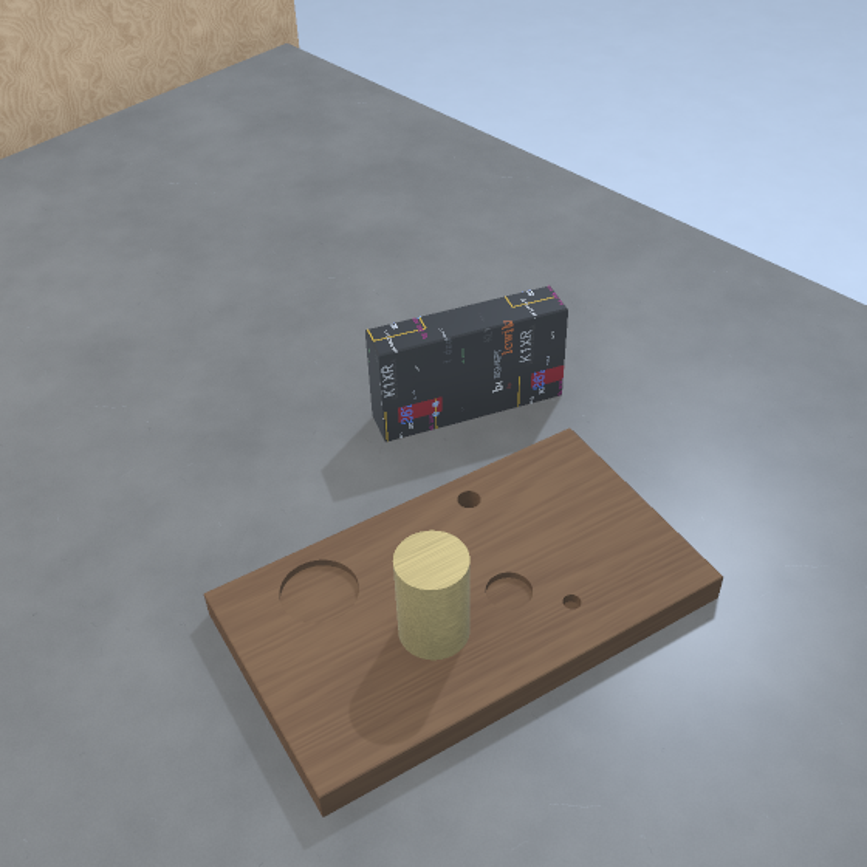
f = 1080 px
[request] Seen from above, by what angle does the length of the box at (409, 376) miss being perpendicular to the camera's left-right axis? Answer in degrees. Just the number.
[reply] 71
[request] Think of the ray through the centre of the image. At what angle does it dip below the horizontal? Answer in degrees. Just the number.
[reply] 43
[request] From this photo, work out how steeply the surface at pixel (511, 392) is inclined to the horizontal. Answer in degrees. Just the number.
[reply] 90
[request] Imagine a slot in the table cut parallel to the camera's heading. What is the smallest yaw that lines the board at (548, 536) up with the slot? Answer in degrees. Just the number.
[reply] 60
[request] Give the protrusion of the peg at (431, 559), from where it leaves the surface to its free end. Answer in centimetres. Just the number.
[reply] 4.5
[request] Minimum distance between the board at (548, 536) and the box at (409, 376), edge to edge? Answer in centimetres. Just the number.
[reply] 3.7
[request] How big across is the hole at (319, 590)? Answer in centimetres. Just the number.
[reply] 3.4
